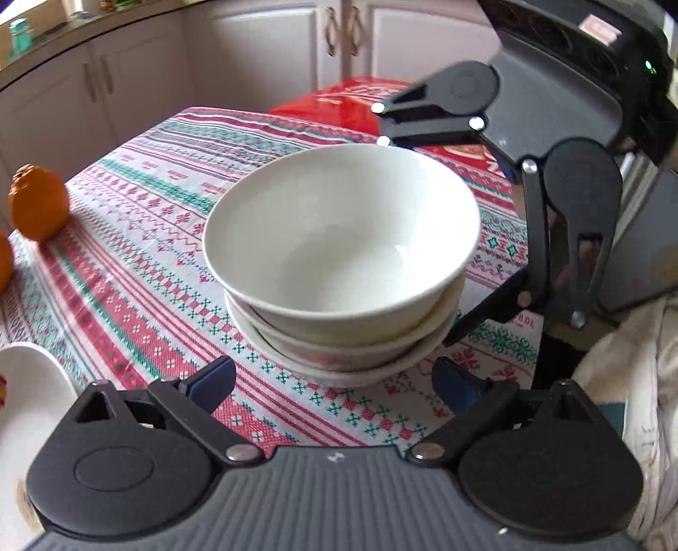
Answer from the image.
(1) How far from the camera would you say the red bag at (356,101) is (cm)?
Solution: Around 48.0 cm.
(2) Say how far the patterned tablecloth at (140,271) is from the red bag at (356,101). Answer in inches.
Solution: Around 17.5 in.
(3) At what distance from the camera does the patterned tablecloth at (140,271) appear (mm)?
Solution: Around 222 mm.
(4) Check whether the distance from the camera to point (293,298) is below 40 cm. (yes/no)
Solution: Yes.
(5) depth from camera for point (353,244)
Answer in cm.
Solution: Around 17.1 cm.
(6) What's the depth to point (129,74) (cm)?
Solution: Around 69.5 cm.
